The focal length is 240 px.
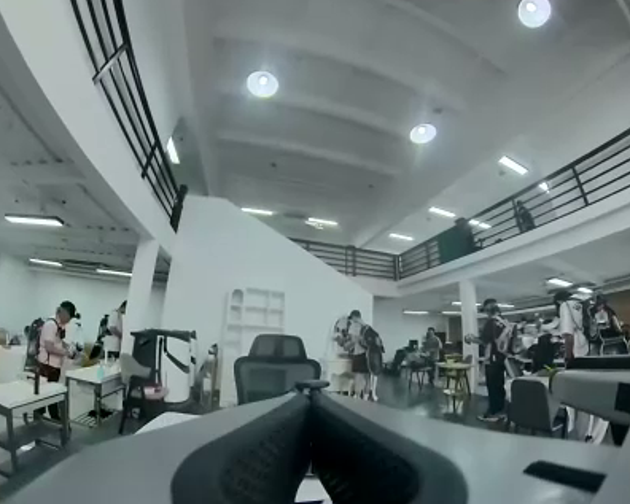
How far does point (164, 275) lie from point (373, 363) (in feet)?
18.39

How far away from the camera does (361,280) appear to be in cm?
715.1

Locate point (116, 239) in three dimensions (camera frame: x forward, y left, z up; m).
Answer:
(3.585, 3.519, 0.295)

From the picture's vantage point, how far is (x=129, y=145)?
2.52 meters

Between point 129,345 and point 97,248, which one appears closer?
point 129,345

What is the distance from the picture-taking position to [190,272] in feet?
13.57

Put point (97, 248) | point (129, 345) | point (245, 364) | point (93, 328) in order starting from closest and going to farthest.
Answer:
1. point (245, 364)
2. point (129, 345)
3. point (97, 248)
4. point (93, 328)

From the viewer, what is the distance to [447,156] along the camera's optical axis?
21.590 feet

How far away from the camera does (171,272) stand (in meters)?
4.07

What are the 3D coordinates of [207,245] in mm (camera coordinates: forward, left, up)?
(4402, 2056, 145)

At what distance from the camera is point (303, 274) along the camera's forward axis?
4.82 meters

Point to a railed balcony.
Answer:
(627, 155)

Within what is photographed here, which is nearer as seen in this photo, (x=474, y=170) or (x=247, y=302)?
(x=247, y=302)

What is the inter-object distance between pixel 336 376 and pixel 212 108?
678.3 cm

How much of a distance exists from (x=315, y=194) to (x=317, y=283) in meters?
4.84

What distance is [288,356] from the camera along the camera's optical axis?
4.638ft

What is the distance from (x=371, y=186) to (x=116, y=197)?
7.71m

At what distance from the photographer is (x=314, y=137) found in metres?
6.66
